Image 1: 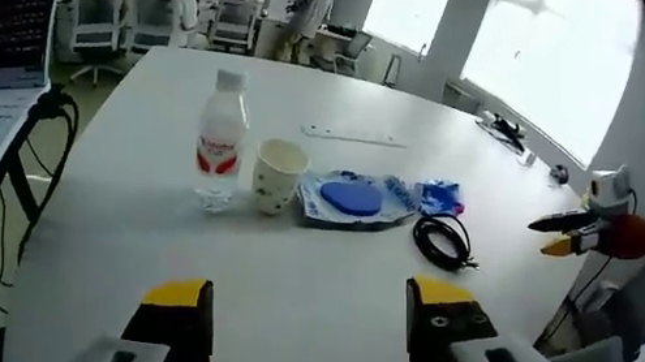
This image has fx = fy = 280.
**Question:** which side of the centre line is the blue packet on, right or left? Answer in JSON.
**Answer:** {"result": "right"}

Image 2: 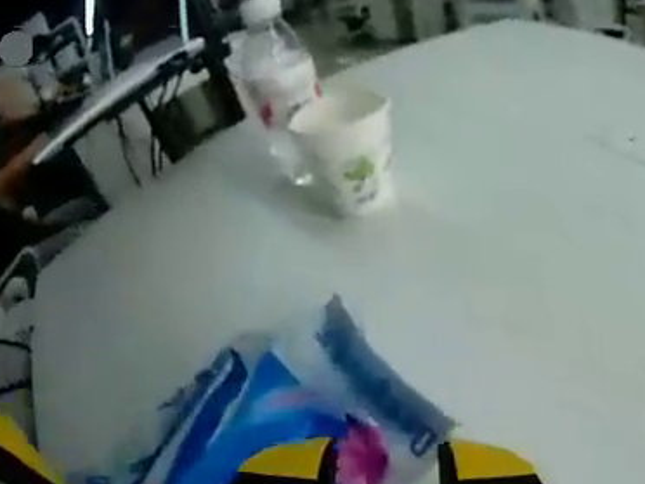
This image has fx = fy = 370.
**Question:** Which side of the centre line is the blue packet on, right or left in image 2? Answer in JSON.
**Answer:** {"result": "left"}

